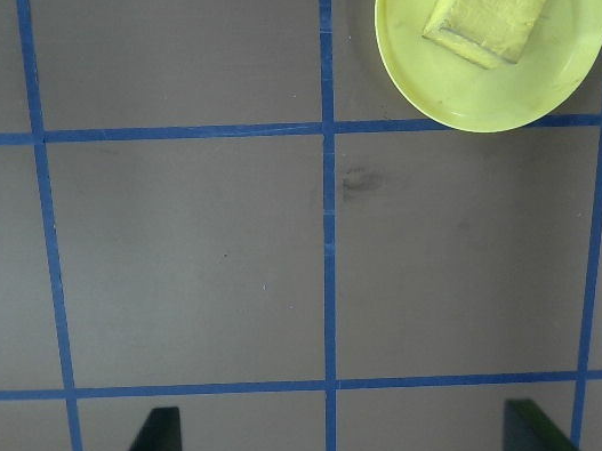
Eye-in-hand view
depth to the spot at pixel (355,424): 515 mm
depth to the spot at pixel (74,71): 433 mm
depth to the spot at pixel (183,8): 423 mm
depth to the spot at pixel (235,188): 458 mm
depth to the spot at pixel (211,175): 455 mm
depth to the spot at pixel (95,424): 509 mm
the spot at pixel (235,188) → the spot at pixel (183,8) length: 153 mm
